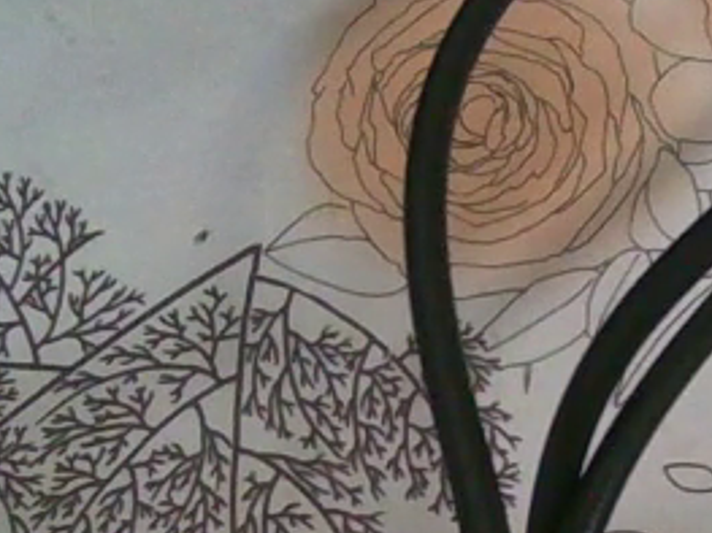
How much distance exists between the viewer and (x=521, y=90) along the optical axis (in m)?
0.12

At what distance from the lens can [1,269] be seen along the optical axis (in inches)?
4.82

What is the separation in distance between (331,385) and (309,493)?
0.037 feet

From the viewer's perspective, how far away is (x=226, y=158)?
0.12 m

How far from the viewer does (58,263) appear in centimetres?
12.1

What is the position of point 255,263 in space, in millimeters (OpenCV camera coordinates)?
(-10, 0, 117)

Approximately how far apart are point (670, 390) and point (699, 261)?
12mm

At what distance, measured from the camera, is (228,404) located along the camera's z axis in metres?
0.11

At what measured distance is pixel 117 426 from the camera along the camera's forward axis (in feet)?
0.37

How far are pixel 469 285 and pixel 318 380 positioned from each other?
0.02 meters

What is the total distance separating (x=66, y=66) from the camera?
0.13m

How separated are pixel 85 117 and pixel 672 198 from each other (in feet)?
0.22

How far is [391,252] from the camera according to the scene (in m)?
0.12

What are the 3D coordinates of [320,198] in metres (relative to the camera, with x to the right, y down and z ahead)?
(-0.003, -0.007, 0.119)

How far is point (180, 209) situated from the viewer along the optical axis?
0.398ft

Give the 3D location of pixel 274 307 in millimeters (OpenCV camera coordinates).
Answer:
(-8, 5, 115)
